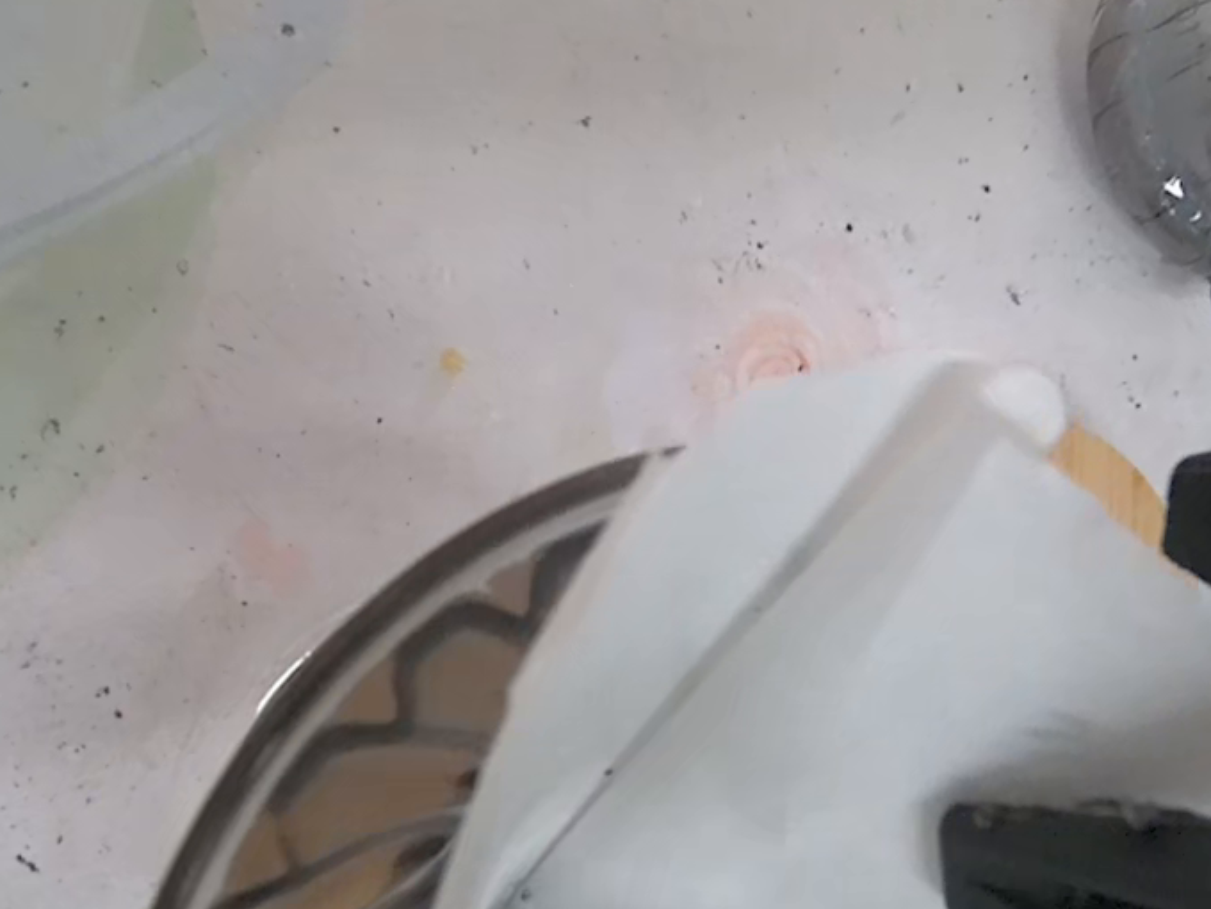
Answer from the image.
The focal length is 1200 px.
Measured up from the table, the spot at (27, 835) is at 0 mm.
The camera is 275 mm above the table.
